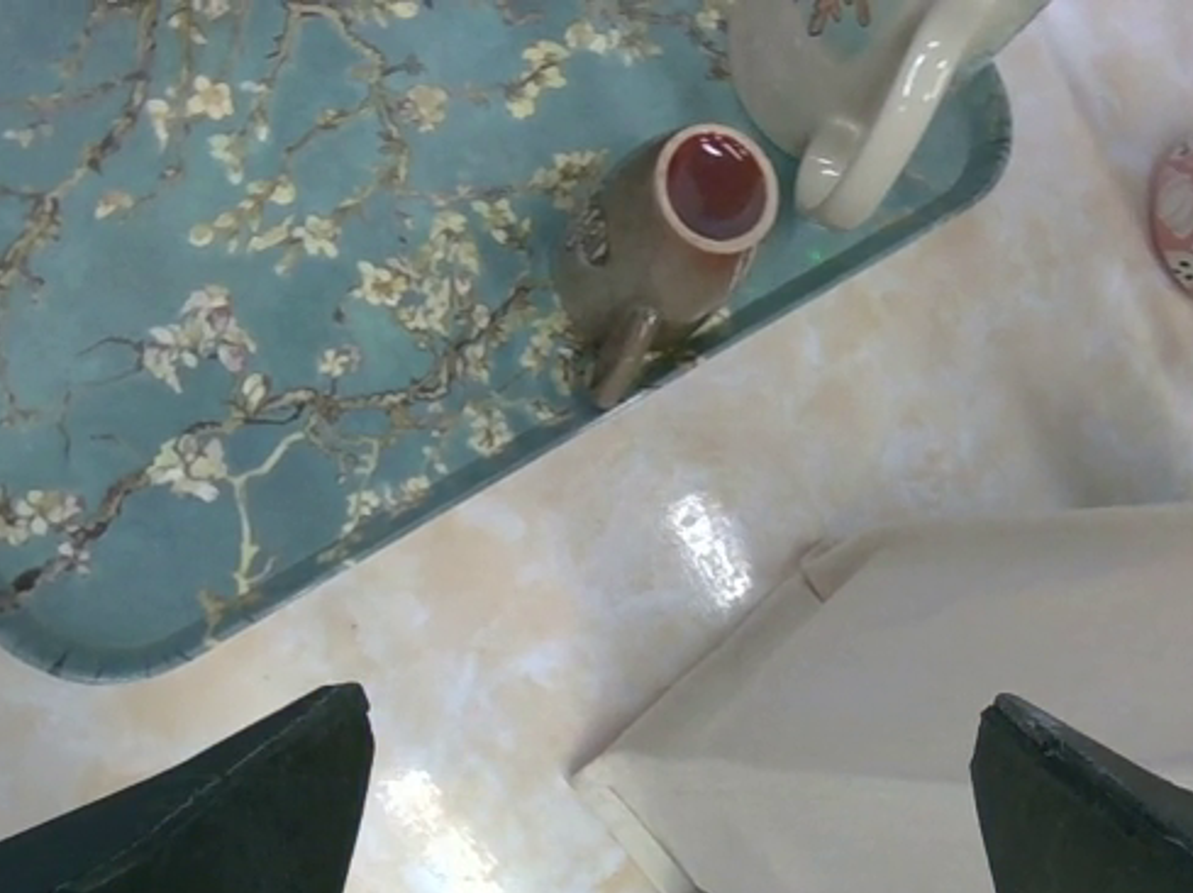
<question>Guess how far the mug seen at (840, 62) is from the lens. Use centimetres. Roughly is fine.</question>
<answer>approx. 38 centimetres</answer>
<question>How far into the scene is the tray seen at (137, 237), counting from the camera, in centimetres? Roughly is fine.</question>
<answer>approx. 36 centimetres</answer>
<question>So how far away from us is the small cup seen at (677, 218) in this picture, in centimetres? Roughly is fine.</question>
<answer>approx. 33 centimetres</answer>
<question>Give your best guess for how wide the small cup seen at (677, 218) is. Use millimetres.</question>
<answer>approx. 56 millimetres</answer>
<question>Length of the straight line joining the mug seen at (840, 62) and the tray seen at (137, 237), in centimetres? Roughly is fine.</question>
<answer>approx. 25 centimetres</answer>
